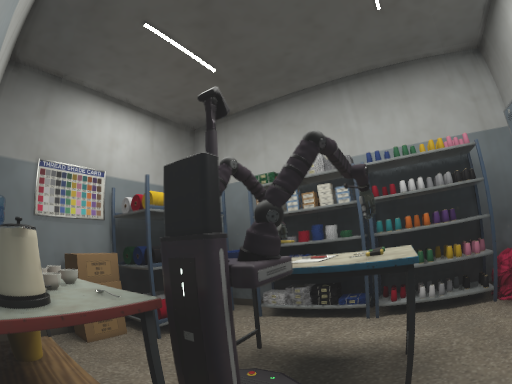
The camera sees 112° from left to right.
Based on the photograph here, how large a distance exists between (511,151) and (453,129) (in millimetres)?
830

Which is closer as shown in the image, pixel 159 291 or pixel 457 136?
pixel 457 136

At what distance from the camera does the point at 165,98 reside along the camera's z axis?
3.406m

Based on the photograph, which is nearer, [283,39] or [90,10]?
[90,10]

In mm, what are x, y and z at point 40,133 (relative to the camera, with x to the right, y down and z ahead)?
(-2402, -652, 2165)

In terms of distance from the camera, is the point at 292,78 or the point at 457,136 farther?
the point at 292,78

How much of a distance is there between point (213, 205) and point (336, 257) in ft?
3.368

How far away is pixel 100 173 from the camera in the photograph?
9.311 feet

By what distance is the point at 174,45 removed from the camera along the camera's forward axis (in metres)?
2.387

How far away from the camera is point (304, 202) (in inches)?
114.94

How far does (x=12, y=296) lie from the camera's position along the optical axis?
414mm

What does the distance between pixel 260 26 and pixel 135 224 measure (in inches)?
111.16

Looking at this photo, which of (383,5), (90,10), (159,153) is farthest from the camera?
(159,153)

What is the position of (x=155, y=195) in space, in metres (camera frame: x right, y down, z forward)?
(-1.073, 0.037, 2.651)

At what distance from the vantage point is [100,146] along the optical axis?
288.4 centimetres

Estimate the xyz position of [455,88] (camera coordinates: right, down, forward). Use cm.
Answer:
(249.1, -129.3, 241.5)

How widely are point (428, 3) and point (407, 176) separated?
1.973 metres

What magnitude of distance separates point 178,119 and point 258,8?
2.506 metres

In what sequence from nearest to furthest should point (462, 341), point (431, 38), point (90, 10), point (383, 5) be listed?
point (462, 341)
point (90, 10)
point (383, 5)
point (431, 38)

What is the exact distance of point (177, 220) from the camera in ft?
2.878

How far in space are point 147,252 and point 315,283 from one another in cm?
204.8

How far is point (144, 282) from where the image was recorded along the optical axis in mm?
3131

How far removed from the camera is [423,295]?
82.97 inches
